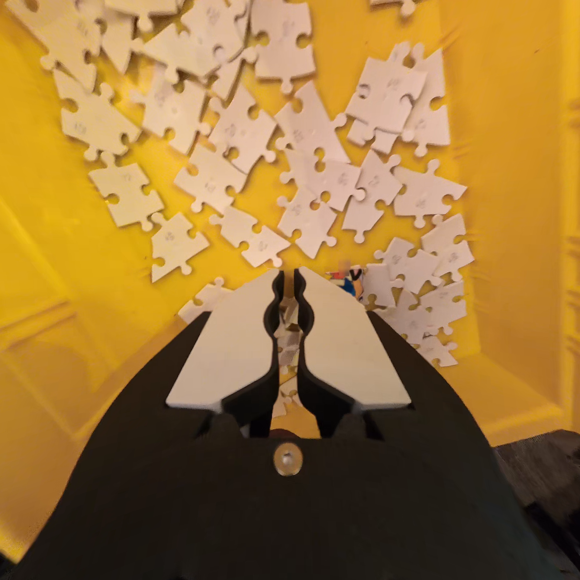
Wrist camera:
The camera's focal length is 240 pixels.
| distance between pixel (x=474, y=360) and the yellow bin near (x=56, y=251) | 23.5 cm |
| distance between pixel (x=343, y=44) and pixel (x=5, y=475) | 20.0 cm |
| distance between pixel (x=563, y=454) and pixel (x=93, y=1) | 198.5 cm |
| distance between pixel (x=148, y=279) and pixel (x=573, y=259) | 19.9 cm |
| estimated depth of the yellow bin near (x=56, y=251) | 9.9 cm |
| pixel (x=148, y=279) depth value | 14.2 cm |
